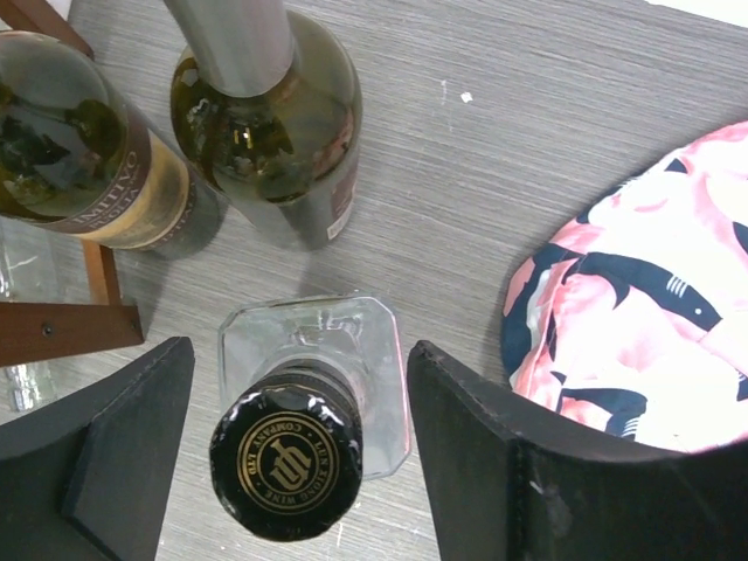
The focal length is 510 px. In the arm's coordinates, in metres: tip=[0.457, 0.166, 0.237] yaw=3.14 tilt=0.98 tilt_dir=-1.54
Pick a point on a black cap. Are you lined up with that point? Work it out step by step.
Black cap: pixel (285, 449)
Going straight down, the gripper lands at: (298, 347)
Offset right in the image ≈ 0.003 m
Offset up in the image ≈ -0.017 m
Image right, in the arm's axes = (cos(yaw), sin(yaw)) = (cos(3.14), sin(3.14)) = (-1.000, 0.002)
Image up, in the arm's axes = (-sin(yaw), cos(yaw)) = (-0.002, -1.000)
Move = offset right * image right + offset up * image up = 0.003 * (-1.000, 0.002) + (-0.017) * (-0.002, -1.000) = (-0.003, 0.017) m
Target = tip + move = (0.457, 0.166) + (-0.003, 0.017) = (0.454, 0.183) m
Length of the move = sqrt((-0.003)^2 + 0.017^2) = 0.017 m
Lined up (within 0.02 m)? 0.017 < 0.02, so yes
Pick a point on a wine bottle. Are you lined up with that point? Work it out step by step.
Wine bottle: pixel (48, 149)
Going straight down, the gripper lands at: (298, 347)
Offset right in the image ≈ -0.090 m
Offset up in the image ≈ 0.071 m
Image right, in the arm's axes = (cos(yaw), sin(yaw)) = (cos(3.14), sin(3.14)) = (-1.000, 0.002)
Image up, in the arm's axes = (-sin(yaw), cos(yaw)) = (-0.002, -1.000)
Move = offset right * image right + offset up * image up = -0.090 * (-1.000, 0.002) + 0.071 * (-0.002, -1.000) = (0.090, -0.071) m
Target = tip + move = (0.457, 0.166) + (0.090, -0.071) = (0.547, 0.095) m
Length of the move = sqrt(0.090^2 + (-0.071)^2) = 0.115 m
Lined up (within 0.02 m)? 0.115 >= 0.02, so no
